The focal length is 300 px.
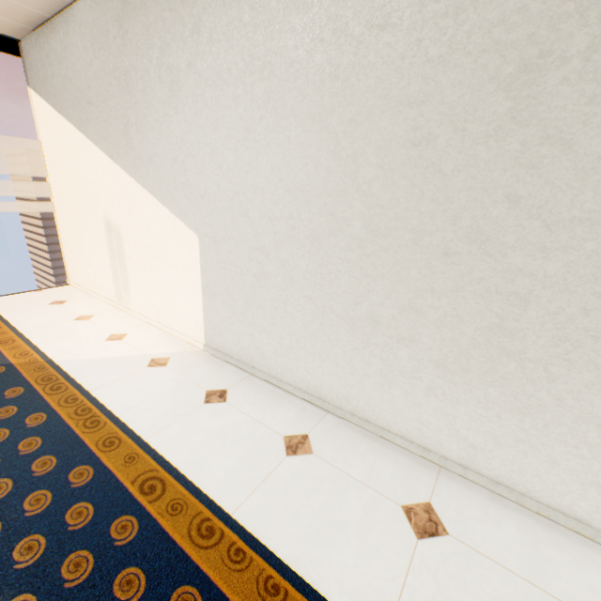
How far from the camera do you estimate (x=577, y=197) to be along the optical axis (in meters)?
1.17

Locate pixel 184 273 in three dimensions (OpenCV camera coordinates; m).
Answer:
(-1.08, -0.25, 2.79)

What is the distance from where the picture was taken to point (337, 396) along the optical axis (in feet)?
6.87

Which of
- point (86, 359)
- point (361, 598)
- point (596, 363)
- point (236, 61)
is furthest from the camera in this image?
point (86, 359)

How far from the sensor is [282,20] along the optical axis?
5.49ft

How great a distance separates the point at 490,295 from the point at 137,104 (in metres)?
3.07

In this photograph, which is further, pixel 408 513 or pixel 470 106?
pixel 408 513

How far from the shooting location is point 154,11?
7.25 ft

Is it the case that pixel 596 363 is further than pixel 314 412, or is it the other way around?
pixel 314 412

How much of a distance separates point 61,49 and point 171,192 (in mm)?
2160

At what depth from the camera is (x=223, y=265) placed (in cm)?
245

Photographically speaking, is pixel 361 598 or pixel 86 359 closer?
pixel 361 598

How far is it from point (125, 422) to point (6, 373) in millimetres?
1264

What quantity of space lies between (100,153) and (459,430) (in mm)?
4014

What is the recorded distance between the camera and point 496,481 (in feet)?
5.27

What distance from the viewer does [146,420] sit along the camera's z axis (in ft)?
6.49

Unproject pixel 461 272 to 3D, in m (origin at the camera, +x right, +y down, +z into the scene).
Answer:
(0.78, -0.13, 1.46)

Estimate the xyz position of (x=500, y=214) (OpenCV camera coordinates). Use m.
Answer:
(0.88, -0.38, 1.32)

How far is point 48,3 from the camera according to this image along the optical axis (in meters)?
2.78

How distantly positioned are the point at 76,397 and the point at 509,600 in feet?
8.64

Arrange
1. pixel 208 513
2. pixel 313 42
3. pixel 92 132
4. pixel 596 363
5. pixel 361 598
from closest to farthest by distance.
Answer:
pixel 361 598, pixel 596 363, pixel 208 513, pixel 313 42, pixel 92 132

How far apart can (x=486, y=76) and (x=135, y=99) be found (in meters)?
2.69

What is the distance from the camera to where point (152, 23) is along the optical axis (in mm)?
2252
